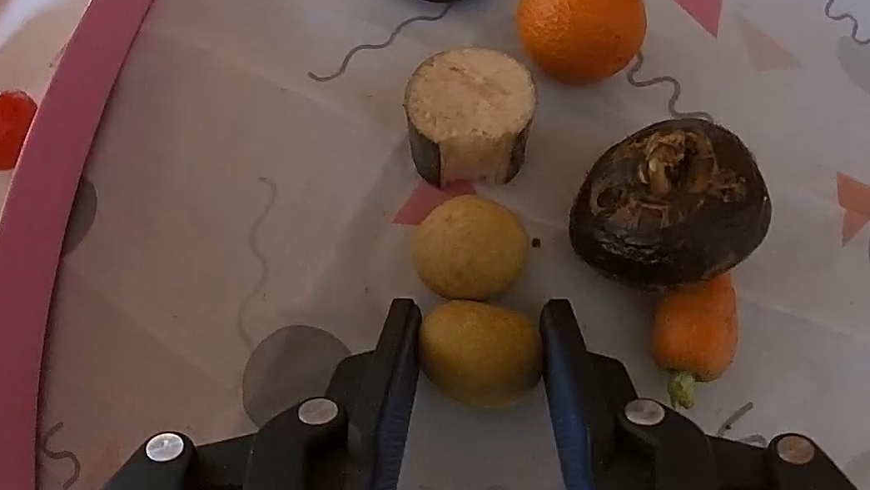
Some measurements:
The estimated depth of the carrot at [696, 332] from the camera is 10.6 centimetres.
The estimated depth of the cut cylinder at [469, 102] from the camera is 12.5 centimetres.
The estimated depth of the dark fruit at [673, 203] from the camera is 10.4 centimetres.
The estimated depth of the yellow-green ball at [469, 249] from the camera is 11.2 centimetres.
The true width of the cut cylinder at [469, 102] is 3.1 centimetres.
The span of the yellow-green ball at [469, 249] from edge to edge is 2.5 centimetres.
